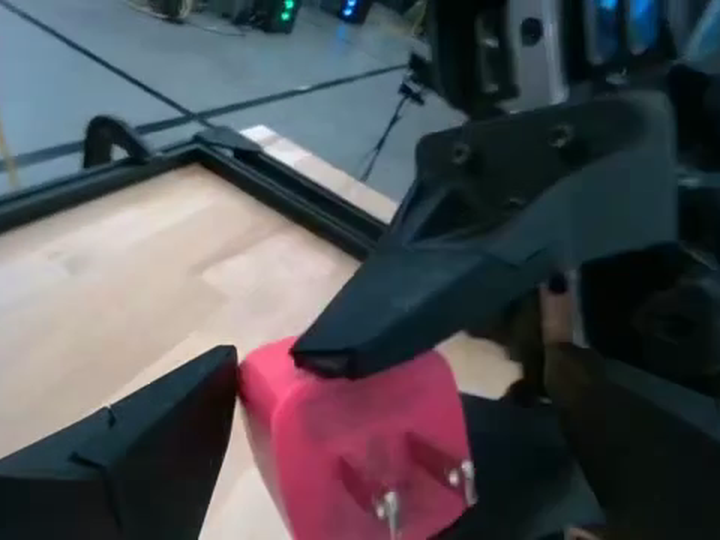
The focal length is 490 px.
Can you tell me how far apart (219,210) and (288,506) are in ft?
1.46

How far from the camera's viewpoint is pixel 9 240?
0.35m

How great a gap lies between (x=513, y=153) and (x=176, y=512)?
10.0cm

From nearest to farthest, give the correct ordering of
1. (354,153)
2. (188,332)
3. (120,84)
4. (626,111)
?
(626,111) < (188,332) < (120,84) < (354,153)

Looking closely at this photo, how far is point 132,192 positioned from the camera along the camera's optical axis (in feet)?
1.50

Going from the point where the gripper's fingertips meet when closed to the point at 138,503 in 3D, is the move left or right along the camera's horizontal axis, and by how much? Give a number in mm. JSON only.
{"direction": "left", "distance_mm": 37}

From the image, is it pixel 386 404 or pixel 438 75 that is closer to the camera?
pixel 386 404

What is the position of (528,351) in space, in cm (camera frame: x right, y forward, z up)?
(5.1, 14.8, -2.5)

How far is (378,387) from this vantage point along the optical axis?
8.3 centimetres

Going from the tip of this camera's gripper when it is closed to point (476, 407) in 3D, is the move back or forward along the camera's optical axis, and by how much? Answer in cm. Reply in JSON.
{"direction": "forward", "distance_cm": 1.9}

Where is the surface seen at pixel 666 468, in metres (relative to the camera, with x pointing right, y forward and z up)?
(0.046, 0.073, -0.030)

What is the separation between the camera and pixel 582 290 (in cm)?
13.0

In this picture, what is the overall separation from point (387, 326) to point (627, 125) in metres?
0.06

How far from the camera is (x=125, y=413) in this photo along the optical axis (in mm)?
72

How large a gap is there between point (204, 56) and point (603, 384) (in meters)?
3.86

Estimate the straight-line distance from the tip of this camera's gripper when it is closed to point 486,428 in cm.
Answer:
3.1

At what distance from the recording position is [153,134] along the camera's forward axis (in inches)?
91.88

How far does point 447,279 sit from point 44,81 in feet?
9.28

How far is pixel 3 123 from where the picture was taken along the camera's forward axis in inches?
74.67

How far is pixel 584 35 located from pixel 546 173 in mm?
42

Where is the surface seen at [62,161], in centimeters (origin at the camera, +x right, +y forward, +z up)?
(-118.0, 188.1, 43.1)

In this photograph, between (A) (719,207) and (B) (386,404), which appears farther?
(A) (719,207)

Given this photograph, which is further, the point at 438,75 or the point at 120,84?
the point at 120,84

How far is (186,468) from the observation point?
79mm

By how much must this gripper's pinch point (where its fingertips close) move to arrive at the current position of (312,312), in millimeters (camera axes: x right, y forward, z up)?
(-49, 320, -18)

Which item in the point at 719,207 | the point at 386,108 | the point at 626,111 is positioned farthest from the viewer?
the point at 386,108

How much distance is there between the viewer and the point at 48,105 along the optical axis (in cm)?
213.0
